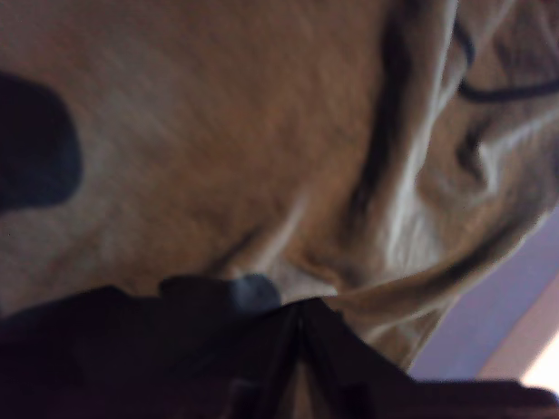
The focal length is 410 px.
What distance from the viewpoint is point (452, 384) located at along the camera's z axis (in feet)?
0.184

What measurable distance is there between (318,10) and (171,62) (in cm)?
3.9

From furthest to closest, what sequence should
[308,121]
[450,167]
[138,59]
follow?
[450,167], [308,121], [138,59]

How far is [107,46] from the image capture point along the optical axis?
0.088 metres

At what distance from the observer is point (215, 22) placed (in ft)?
0.312

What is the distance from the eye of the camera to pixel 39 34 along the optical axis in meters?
0.082

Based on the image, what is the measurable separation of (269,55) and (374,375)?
78 millimetres

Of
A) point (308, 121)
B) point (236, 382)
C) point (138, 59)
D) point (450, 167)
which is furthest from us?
point (450, 167)

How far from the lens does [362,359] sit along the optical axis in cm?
8.5

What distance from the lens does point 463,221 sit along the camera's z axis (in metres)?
0.157

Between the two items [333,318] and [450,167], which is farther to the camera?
[450,167]

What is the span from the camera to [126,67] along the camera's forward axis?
0.298 feet

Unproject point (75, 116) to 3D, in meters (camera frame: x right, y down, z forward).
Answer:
(-0.044, -0.020, 0.090)

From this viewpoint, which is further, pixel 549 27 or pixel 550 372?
pixel 550 372

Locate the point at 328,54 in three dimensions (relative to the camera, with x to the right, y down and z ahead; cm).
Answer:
(1.3, -4.1, 11.0)

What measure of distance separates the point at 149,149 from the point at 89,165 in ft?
0.045

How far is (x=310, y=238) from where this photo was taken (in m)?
0.130

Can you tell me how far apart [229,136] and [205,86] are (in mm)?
14

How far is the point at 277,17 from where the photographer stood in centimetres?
10.0

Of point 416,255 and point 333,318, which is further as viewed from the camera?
point 416,255

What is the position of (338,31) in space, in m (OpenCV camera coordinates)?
(0.016, -0.047, 0.108)

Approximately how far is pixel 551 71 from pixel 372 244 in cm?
9.4

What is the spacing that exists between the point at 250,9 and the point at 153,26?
2.3 cm
